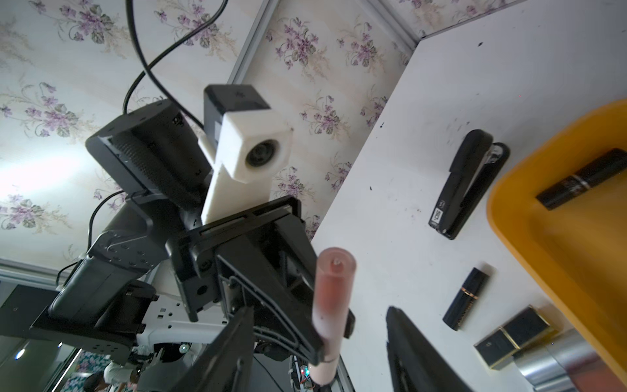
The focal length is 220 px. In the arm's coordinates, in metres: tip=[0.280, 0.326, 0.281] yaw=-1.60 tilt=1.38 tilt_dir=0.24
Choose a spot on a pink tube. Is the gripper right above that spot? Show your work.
Pink tube: pixel (336, 266)
Where the gripper would land: (546, 378)
Offset right in the picture: about 0.016 m (as if seen from straight overhead; perspective puts the point's pixel left of the landing spot)
Offset up in the picture: about 0.017 m
Picture right, in the arm's axes = (cos(yaw), sin(yaw)) = (cos(-1.60), sin(-1.60)) = (-0.029, -1.000)
Picture up, in the arm's axes = (-sin(yaw), cos(yaw)) = (1.000, -0.029)
Move = offset right * picture right + offset up * picture up = 0.016 * (-0.029, -1.000) + 0.017 * (1.000, -0.029) = (0.017, -0.016) m
New position = tip + move = (0.280, 0.326) + (0.017, -0.016) = (0.297, 0.310) m
Length of the move = sqrt(0.017^2 + (-0.016)^2) = 0.023 m
Lined up (within 0.02 m)? 0.023 >= 0.02, so no
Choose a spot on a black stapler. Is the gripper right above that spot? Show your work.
Black stapler: pixel (486, 154)
Where the gripper would land: (546, 378)
Offset right in the picture: about 0.075 m (as if seen from straight overhead; perspective puts the point's pixel left of the landing spot)
Offset up in the picture: about 0.231 m
Picture right, in the arm's axes = (cos(yaw), sin(yaw)) = (cos(-1.60), sin(-1.60)) = (-0.029, -1.000)
Picture up, in the arm's axes = (-sin(yaw), cos(yaw)) = (1.000, -0.029)
Move = offset right * picture right + offset up * picture up = 0.075 * (-0.029, -1.000) + 0.231 * (1.000, -0.029) = (0.229, -0.082) m
New position = tip + move = (0.280, 0.326) + (0.229, -0.082) = (0.509, 0.244) m
Length of the move = sqrt(0.229^2 + (-0.082)^2) = 0.243 m
Lined up (within 0.02 m)? 0.243 >= 0.02, so no
